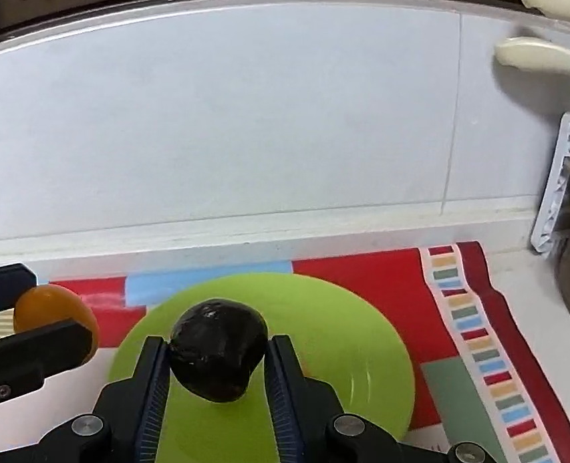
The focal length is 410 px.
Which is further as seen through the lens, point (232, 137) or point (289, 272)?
point (289, 272)

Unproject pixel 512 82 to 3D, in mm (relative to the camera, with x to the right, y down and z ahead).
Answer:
(223, -139, 332)

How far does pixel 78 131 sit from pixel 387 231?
11.46 inches

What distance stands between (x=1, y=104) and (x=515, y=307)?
0.502 metres

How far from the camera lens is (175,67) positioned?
0.960ft

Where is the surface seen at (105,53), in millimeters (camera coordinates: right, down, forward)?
(-134, -140, 275)

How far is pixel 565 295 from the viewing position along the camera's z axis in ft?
1.129

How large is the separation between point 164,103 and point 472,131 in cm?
27.9

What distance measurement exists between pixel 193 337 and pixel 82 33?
271mm

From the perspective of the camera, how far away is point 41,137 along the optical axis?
30.2 cm

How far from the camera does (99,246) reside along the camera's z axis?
0.363 metres

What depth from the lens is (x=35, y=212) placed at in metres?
0.338

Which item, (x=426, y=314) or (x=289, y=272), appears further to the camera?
(x=289, y=272)

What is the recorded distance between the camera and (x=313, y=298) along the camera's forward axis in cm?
34.5

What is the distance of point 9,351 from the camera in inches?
3.74

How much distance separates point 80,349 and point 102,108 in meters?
0.241

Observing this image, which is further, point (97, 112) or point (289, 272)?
point (289, 272)

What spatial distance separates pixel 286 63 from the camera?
304 millimetres

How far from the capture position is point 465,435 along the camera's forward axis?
0.245 m

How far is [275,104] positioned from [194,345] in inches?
9.96

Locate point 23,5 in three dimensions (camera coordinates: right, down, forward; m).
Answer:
(-0.237, -0.220, 0.288)
